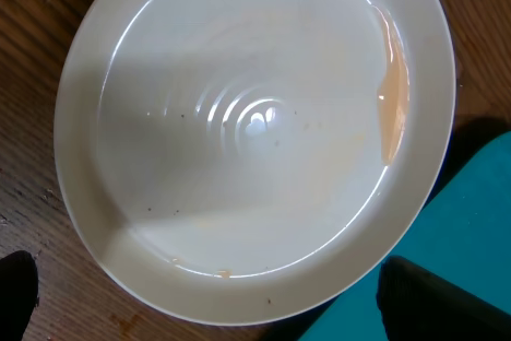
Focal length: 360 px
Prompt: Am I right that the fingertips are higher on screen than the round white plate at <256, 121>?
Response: no

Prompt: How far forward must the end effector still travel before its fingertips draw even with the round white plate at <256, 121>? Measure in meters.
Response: 0.091 meters

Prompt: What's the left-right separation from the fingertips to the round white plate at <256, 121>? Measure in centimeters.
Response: 2.4 centimeters right

